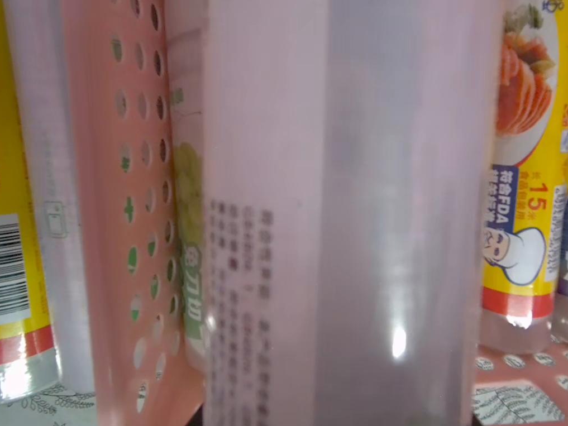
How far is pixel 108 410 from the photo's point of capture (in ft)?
0.40

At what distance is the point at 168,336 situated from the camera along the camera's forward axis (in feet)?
0.50

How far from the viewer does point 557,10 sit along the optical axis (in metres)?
0.14

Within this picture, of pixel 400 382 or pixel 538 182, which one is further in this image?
pixel 538 182

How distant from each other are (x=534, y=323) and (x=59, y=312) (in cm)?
20.4

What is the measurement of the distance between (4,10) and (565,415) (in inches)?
10.51

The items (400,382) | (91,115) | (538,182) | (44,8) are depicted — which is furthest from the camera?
(538,182)

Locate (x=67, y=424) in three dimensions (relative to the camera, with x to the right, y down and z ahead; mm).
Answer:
(-108, 100, 217)

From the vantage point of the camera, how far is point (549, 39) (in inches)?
5.52

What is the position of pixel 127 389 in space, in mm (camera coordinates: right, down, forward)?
(-46, 50, 126)

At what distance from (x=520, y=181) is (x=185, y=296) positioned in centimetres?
15.1

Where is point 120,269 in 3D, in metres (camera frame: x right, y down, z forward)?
(-0.048, 0.015, 0.122)

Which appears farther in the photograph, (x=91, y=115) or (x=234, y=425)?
(x=91, y=115)

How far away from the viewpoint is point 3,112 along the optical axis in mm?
158

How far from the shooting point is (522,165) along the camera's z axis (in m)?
0.15

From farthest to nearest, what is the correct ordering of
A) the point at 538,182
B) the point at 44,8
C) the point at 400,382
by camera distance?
the point at 538,182 → the point at 44,8 → the point at 400,382

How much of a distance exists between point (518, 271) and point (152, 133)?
0.547ft

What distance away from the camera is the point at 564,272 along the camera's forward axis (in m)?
0.17

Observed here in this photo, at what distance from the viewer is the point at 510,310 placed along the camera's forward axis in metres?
0.17

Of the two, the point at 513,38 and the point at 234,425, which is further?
the point at 513,38

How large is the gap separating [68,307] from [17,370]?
0.151ft

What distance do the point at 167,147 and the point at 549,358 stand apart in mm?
195

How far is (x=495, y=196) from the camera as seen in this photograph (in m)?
0.16
